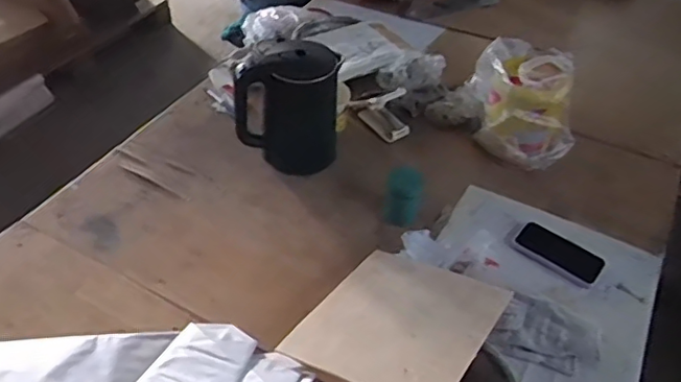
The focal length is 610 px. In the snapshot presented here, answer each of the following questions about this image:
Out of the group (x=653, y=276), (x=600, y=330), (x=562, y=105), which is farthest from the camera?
(x=562, y=105)

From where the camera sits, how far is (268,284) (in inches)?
40.51

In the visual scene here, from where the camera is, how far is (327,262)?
41.59 inches

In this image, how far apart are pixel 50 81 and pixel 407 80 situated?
1.90m

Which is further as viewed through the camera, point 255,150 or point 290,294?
point 255,150

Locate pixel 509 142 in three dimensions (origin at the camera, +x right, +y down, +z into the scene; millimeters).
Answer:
(331, -95, 1202)

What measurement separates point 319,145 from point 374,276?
0.34 meters

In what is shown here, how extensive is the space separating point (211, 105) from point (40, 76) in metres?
1.50

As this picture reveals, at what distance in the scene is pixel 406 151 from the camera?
1250 mm

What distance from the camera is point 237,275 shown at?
1.04 m

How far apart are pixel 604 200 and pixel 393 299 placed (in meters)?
0.50

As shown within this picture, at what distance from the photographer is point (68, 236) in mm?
1081

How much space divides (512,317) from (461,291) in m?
0.09

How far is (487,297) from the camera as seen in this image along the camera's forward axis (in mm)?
894

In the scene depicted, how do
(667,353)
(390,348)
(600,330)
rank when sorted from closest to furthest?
1. (390,348)
2. (600,330)
3. (667,353)

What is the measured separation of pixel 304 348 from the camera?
31.88 inches

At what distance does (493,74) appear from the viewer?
120.3 centimetres

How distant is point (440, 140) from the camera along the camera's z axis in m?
1.25

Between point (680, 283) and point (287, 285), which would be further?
point (680, 283)

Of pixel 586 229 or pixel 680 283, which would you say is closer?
pixel 586 229

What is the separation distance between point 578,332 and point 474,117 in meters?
0.56

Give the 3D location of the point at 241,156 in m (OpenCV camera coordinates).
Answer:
(-0.197, -0.070, 1.219)

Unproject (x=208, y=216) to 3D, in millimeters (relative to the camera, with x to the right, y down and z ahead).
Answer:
(-243, 47, 1125)
